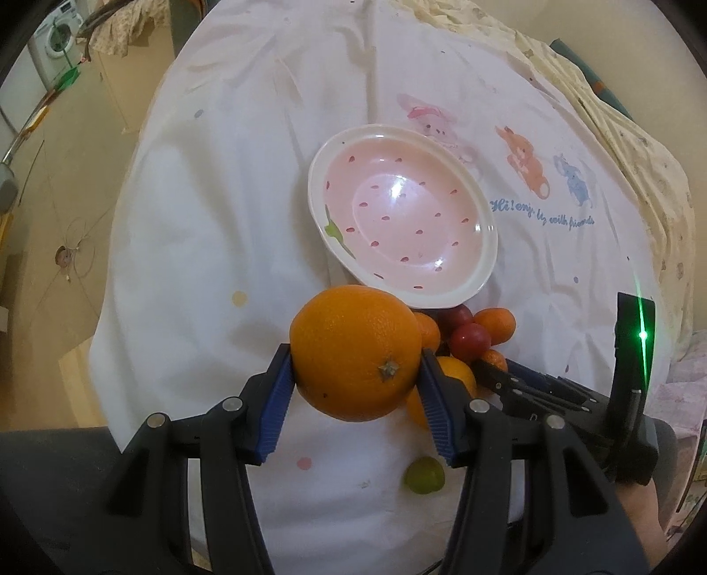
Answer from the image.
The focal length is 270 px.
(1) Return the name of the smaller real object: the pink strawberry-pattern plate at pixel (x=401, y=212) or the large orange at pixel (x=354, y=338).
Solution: large orange
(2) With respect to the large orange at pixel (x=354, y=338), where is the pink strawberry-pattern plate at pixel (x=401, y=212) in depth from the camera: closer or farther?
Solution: farther
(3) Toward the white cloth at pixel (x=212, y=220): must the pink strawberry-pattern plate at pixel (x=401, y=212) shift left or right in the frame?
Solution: left
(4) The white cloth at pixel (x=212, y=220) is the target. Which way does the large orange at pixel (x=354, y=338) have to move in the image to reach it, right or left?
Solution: left
